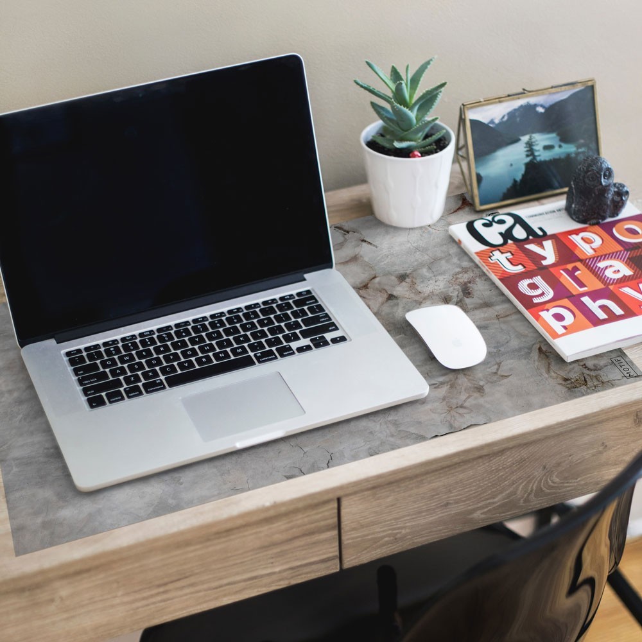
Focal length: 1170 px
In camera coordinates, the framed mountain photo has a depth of 1.43 metres.
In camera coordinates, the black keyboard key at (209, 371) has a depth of 1.19 metres.
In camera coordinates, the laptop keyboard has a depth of 1.22 metres.
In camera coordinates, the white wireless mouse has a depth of 1.22 metres.
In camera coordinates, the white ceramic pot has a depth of 1.35 metres.
